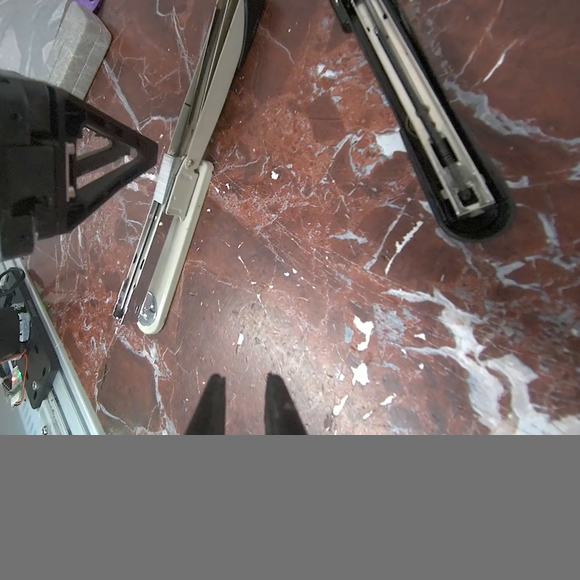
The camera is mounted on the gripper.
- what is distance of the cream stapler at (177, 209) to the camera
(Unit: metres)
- Roughly 0.229 metres from the viewpoint.
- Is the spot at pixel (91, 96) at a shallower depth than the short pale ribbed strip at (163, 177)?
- No.
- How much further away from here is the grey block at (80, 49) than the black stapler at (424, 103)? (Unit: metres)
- Close to 0.165 metres.
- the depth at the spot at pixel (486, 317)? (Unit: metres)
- About 0.155 metres.
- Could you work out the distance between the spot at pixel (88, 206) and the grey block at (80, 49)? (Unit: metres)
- It's about 0.287 metres.
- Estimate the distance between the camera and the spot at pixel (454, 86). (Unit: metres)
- I'd say 0.172 metres.
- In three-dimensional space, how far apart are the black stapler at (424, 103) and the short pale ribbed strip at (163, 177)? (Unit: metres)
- That's roughly 0.180 metres.
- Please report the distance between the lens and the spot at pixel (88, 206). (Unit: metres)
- 0.146 metres.
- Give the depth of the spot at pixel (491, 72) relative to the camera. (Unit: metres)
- The depth is 0.166 metres.
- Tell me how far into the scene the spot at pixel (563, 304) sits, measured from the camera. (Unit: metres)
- Looks like 0.146 metres.
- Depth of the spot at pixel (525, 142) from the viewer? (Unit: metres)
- I'd say 0.157 metres.
